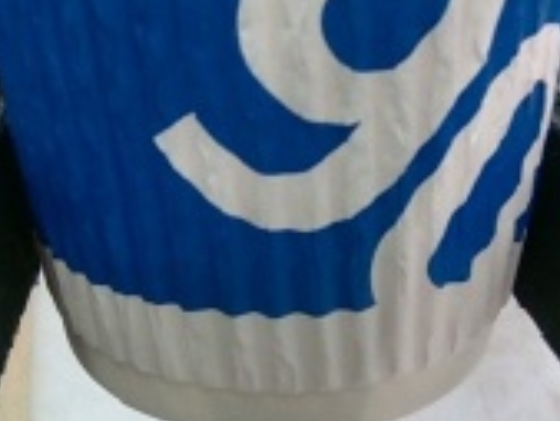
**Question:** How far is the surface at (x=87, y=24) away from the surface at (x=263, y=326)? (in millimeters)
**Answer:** 37 millimeters

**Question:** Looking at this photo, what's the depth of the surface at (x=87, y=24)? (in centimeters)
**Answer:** 6.4 centimeters

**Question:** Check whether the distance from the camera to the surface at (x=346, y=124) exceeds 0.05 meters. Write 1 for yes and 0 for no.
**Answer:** 1

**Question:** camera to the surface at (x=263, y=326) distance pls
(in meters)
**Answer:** 0.080 meters

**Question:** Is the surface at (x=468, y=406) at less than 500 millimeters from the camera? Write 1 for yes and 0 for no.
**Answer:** 1

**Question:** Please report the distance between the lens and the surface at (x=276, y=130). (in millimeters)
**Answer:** 68 millimeters

